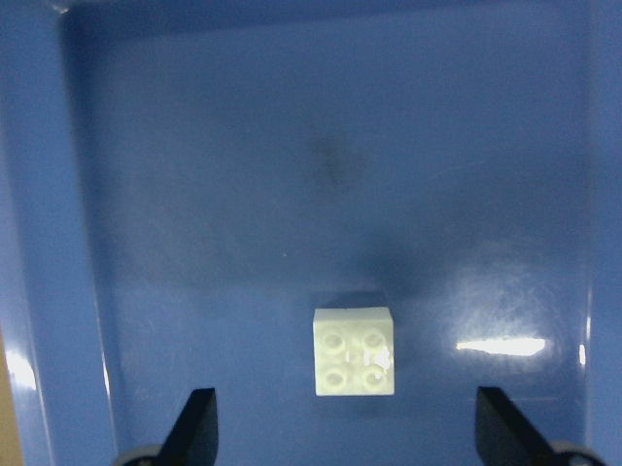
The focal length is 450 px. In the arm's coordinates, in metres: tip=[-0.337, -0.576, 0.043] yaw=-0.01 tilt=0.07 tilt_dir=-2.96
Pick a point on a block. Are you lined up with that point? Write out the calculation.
Block: at (353, 339)
Spot straight below the gripper: (348, 365)
Error right in the image ~ 0.002 m
Error up in the image ~ 0.012 m
Image right, in the arm's axes = (cos(yaw), sin(yaw)) = (cos(-0.01), sin(-0.01)) = (1.000, -0.010)
Image up, in the arm's axes = (-sin(yaw), cos(yaw)) = (0.010, 1.000)
Move = error right * image right + error up * image up = 0.002 * (1.000, -0.010) + 0.012 * (0.010, 1.000) = (0.002, 0.012) m
Goal = tip + move = (-0.337, -0.576) + (0.002, 0.012) = (-0.335, -0.564) m
Distance to move = sqrt(0.002**2 + 0.012**2) = 0.012 m
Lined up (within 0.02 m)? 0.012 < 0.02, so yes
